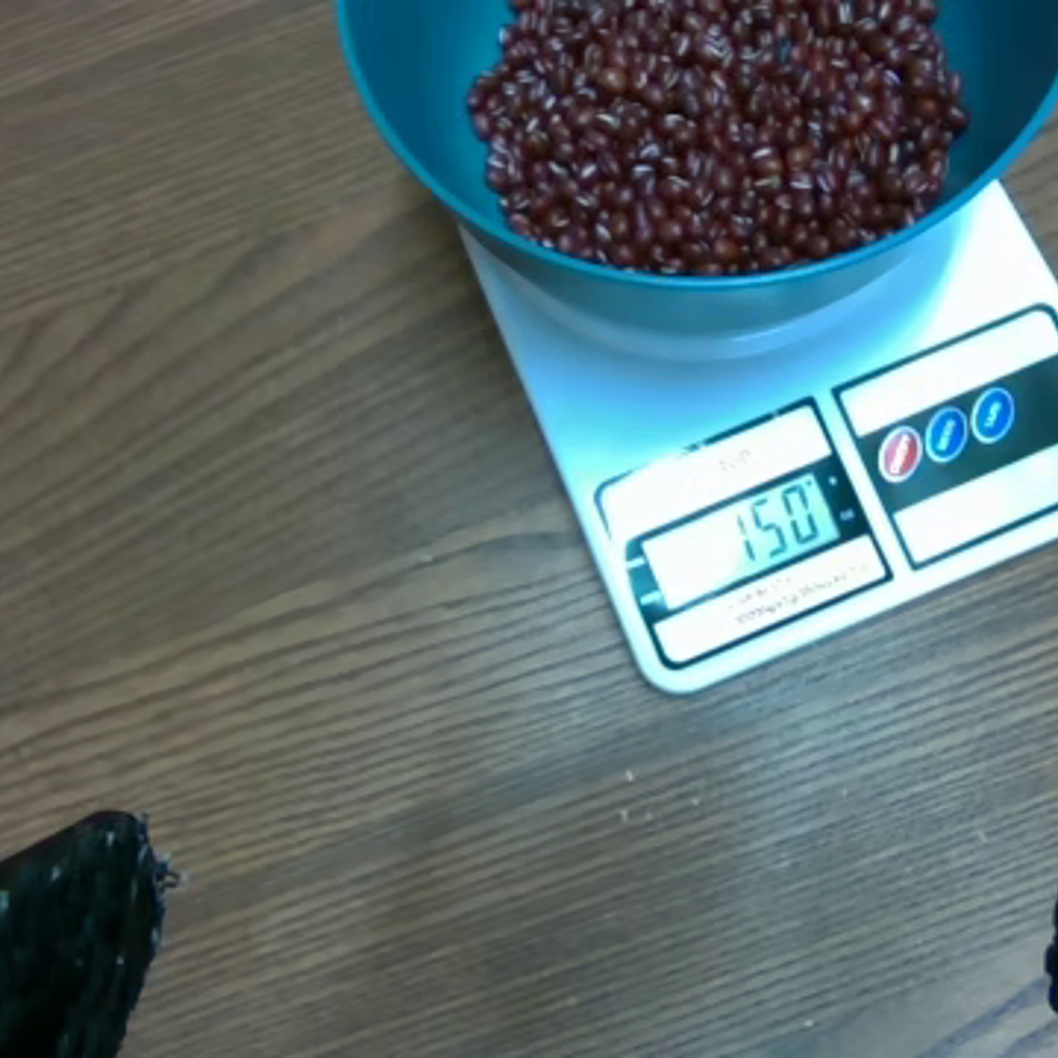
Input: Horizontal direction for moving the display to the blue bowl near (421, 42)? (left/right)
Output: left
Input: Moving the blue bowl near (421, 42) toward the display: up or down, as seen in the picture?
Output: down
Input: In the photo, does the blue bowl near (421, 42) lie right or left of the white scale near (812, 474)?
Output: left
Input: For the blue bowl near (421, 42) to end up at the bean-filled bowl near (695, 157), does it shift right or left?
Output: right
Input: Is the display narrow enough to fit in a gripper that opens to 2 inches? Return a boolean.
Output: true
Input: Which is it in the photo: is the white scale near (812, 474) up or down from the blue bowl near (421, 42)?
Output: down
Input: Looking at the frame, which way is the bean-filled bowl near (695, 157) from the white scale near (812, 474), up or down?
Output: up
